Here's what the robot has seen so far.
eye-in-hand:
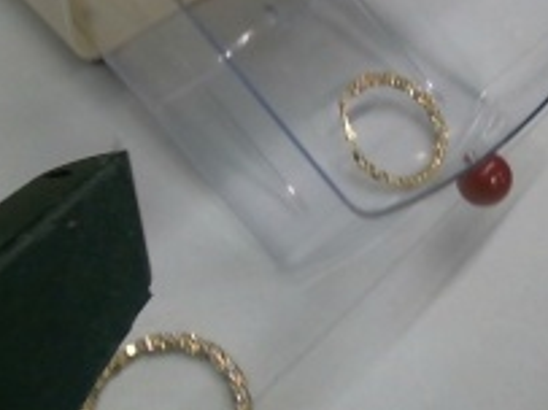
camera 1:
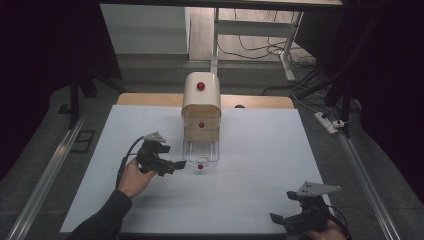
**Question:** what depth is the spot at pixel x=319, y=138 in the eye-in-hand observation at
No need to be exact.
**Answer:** 21 centimetres

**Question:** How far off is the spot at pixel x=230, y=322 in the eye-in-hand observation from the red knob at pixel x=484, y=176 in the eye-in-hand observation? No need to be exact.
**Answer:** 9 centimetres

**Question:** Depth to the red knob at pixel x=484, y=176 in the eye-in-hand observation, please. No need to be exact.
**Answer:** 17 centimetres

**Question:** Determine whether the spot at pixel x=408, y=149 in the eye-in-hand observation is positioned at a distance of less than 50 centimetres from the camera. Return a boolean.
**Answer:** true

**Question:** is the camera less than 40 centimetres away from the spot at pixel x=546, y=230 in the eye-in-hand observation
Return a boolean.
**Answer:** true

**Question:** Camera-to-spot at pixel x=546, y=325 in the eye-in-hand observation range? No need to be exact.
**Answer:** 19 centimetres

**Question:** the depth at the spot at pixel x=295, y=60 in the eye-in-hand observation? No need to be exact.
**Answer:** 23 centimetres

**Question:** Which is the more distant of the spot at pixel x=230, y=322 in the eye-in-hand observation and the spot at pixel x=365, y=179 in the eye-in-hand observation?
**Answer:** the spot at pixel x=365, y=179 in the eye-in-hand observation

